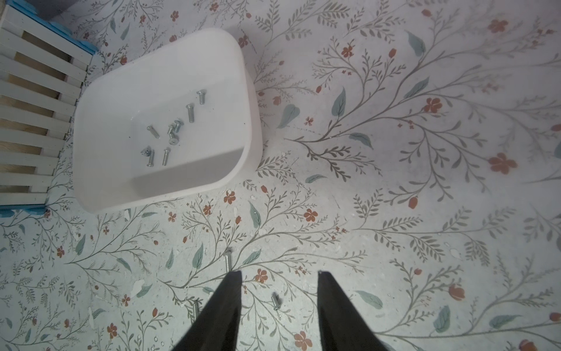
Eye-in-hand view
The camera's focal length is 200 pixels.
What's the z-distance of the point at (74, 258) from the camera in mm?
It's roughly 323 millimetres from the lens.
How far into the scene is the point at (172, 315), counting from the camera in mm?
I'd say 259 millimetres.
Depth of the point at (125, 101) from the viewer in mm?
Roughly 286 millimetres.
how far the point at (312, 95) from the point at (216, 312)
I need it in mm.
It's about 223 millimetres.
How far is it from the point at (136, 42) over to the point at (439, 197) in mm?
Roughly 484 millimetres.
